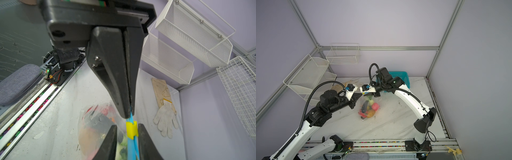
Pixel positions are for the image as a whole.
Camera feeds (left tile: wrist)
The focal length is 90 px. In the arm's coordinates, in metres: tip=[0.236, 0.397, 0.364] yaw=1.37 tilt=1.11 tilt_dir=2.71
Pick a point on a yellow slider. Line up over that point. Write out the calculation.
Yellow slider: at (131, 129)
Where the gripper would land: (125, 128)
Offset right in the picture ≈ 0.002 m
Offset up in the picture ≈ -0.002 m
Picture right, in the arm's axes = (cos(yaw), sin(yaw)) = (cos(1.37), sin(1.37)) = (0.199, 0.980)
Picture up, in the arm's axes = (-sin(yaw), cos(yaw)) = (-0.980, 0.199)
Move = offset right × picture right + offset up × picture up = 0.002 × (0.199, 0.980) + (-0.002) × (-0.980, 0.199) = (0.002, 0.002) m
Target = tip + move = (0.236, 0.397) + (0.002, 0.002) = (0.238, 0.399) m
Distance to move = √(0.002² + 0.002²) = 0.003 m
Already lined up (within 0.02 m)? 0.003 < 0.02, so yes
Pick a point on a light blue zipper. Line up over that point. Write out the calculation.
Light blue zipper: at (130, 148)
Where the gripper would land: (125, 128)
Offset right in the picture ≈ 0.003 m
Offset up in the picture ≈ -0.015 m
Picture right, in the arm's axes = (cos(yaw), sin(yaw)) = (cos(1.37), sin(1.37)) = (0.199, 0.980)
Picture up, in the arm's axes = (-sin(yaw), cos(yaw)) = (-0.980, 0.199)
Move = offset right × picture right + offset up × picture up = 0.003 × (0.199, 0.980) + (-0.015) × (-0.980, 0.199) = (0.015, 0.000) m
Target = tip + move = (0.236, 0.397) + (0.015, 0.000) = (0.251, 0.397) m
Distance to move = √(0.015² + 0.000²) = 0.015 m
Already lined up (within 0.02 m)? 0.015 < 0.02, so yes
